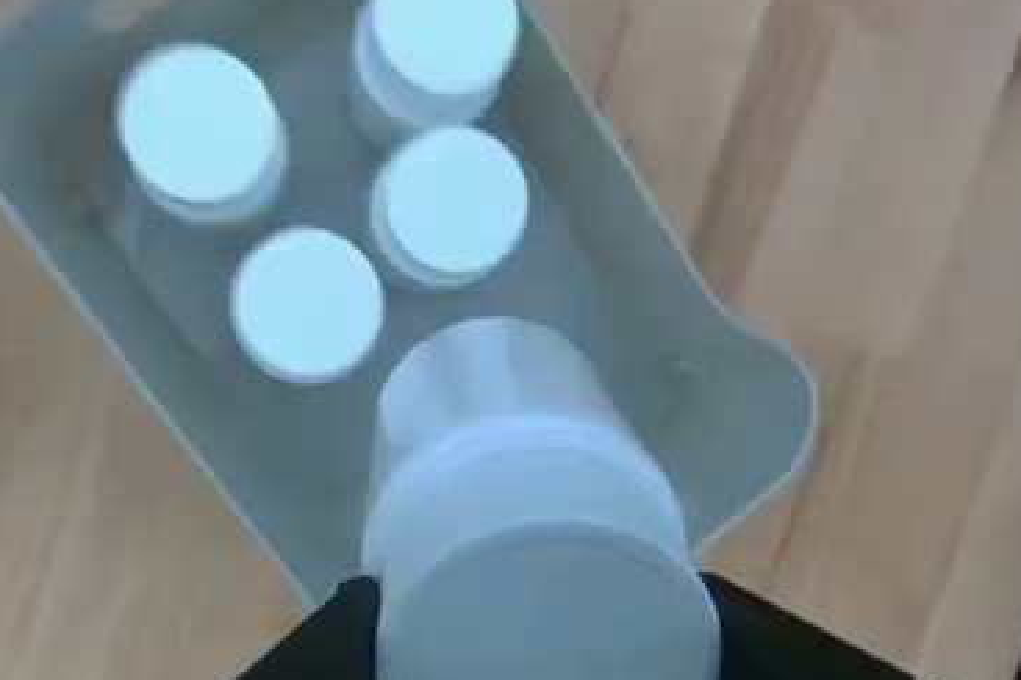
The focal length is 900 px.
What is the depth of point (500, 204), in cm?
23.4
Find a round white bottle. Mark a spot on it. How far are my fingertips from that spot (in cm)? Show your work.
Where the fingertips would meet: pixel (526, 605), depth ≈ 11.0 cm
Round white bottle: pixel (439, 31), depth ≈ 22.6 cm
Forward = object depth - fingertip depth = 22.6 - 11.0 = 11.6 cm
Right of the fingertips ≈ -1.1 cm
Down from the fingertips ≈ -12.4 cm
Distance = √(forward² + right² + down²) = √(11.6² + (-1.1)² + (-12.4)²) = 17.0 cm
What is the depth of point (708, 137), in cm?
31.6
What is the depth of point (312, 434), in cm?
30.1
